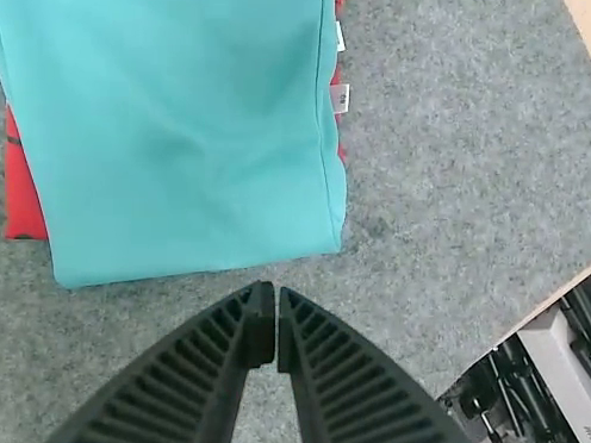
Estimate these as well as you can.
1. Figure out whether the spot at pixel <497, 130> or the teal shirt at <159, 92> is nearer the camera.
teal shirt at <159, 92>
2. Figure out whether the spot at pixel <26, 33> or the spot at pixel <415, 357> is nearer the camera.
spot at pixel <26, 33>
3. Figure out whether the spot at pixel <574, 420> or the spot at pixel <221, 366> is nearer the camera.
spot at pixel <221, 366>
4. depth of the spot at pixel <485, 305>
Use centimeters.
34.0
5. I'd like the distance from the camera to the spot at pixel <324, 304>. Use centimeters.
31.4
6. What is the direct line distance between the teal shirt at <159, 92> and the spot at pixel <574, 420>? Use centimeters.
114.1
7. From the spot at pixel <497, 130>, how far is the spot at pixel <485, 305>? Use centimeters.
11.3
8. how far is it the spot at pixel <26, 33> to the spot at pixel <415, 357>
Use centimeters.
26.3
